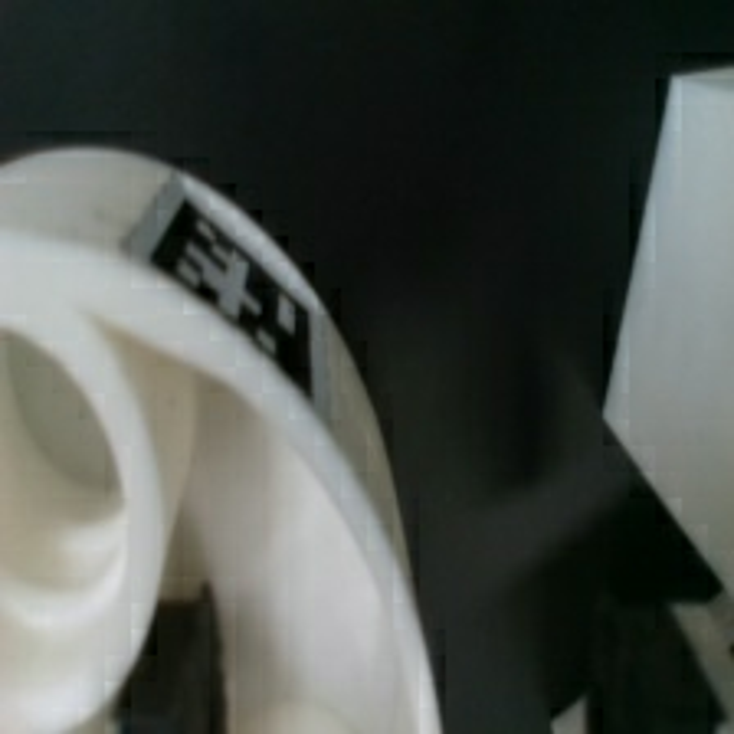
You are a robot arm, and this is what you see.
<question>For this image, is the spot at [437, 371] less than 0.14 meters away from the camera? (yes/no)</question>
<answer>Yes.</answer>
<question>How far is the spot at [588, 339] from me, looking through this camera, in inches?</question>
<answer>Approx. 3.7 inches.</answer>
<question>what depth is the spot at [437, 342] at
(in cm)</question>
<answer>Approx. 8.9 centimeters.</answer>
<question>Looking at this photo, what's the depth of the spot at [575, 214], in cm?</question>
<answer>Approx. 8.8 centimeters.</answer>
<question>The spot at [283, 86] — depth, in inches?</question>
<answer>Approx. 3.0 inches.</answer>
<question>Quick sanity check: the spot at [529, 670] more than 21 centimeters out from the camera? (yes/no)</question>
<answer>No.</answer>
